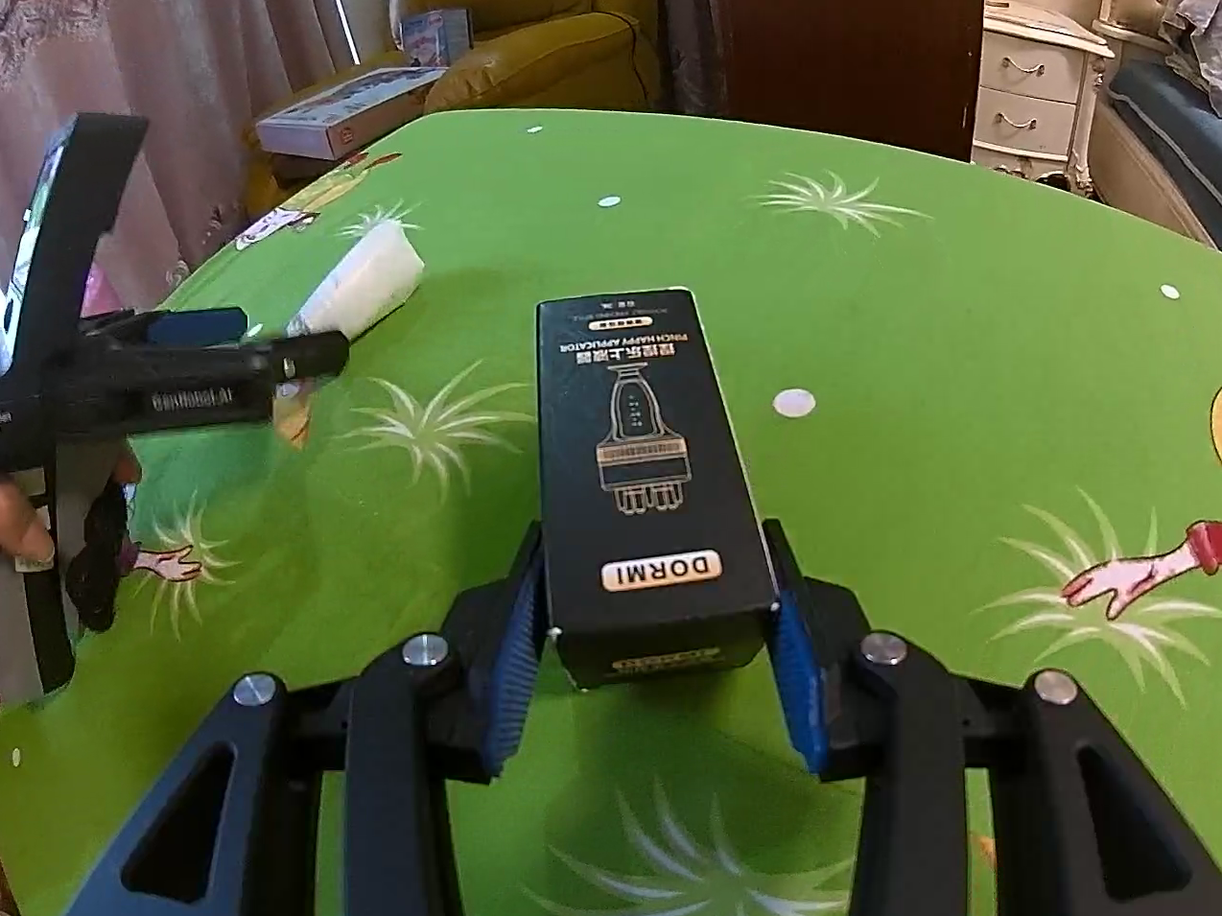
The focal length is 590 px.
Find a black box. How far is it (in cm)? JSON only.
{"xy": [655, 548], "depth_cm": 9.8}
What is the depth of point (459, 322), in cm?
23.2
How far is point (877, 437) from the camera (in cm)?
16.2
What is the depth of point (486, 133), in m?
0.401
